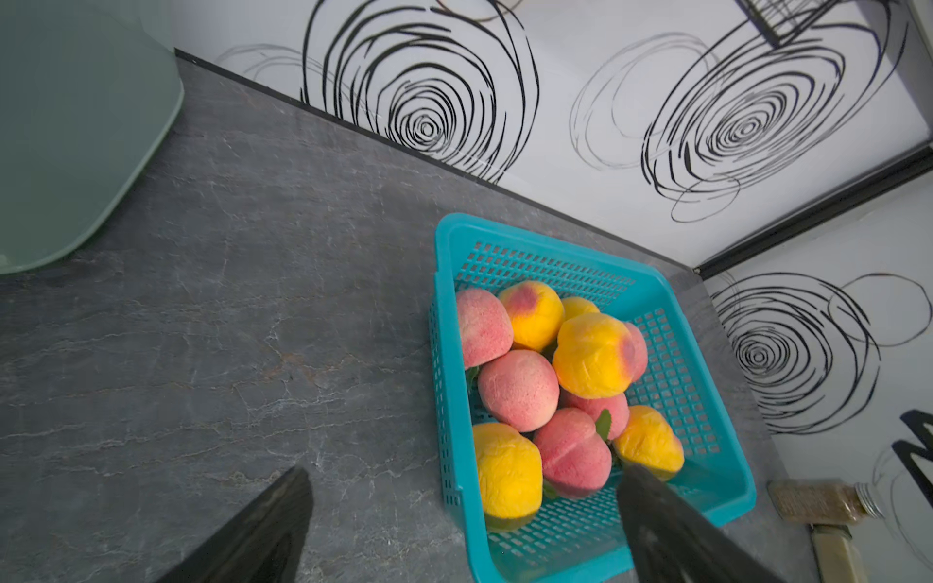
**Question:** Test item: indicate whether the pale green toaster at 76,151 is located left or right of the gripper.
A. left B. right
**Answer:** A.

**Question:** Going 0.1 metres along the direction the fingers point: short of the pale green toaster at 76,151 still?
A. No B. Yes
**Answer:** B.

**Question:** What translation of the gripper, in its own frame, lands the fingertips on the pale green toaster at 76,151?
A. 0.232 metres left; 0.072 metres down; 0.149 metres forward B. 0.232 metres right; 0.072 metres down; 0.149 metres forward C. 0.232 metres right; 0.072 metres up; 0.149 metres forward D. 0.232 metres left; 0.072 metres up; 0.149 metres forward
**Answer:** D.

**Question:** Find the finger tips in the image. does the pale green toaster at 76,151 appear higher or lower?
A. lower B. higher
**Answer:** B.

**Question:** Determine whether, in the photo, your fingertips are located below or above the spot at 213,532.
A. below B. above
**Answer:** B.

